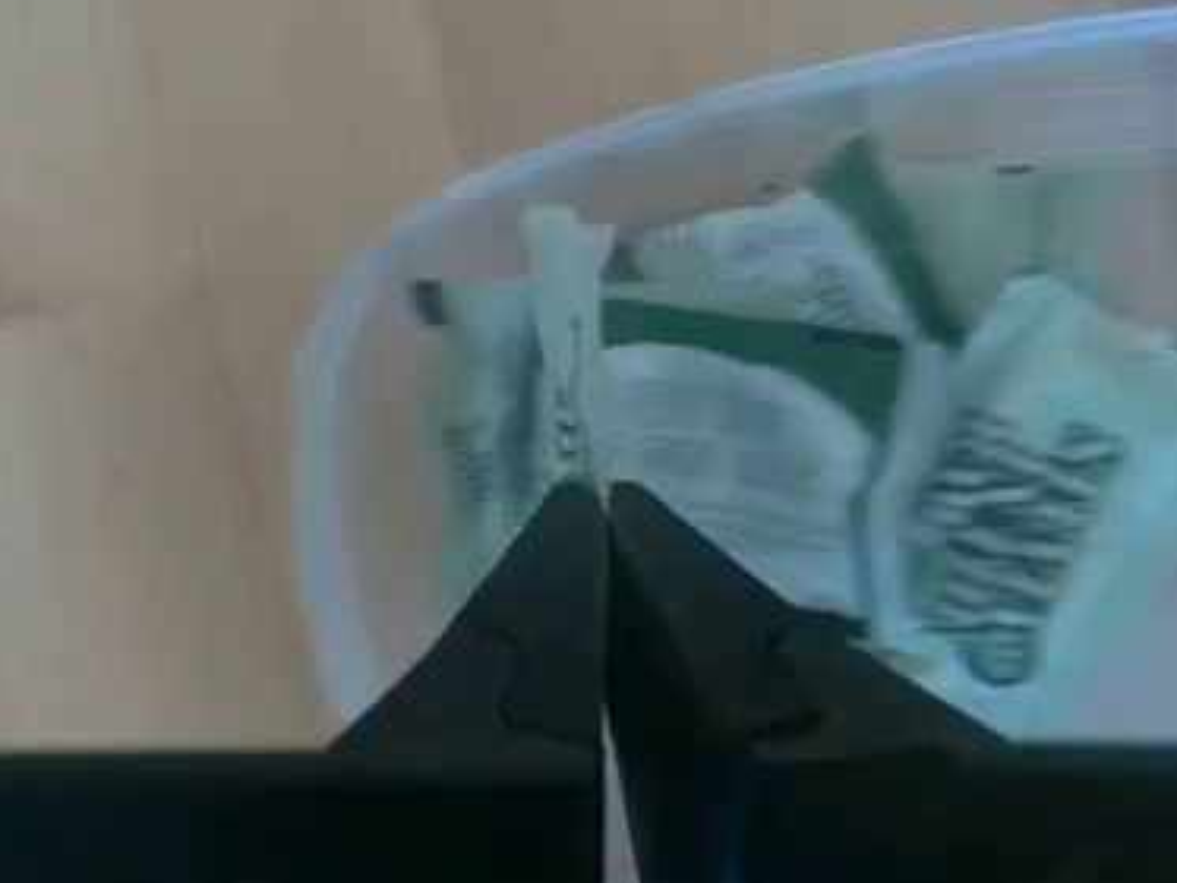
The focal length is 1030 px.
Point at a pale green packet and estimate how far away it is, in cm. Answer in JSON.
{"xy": [1106, 443], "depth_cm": 11.8}
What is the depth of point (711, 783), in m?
0.066
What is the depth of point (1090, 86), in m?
0.138
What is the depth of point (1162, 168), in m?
0.137
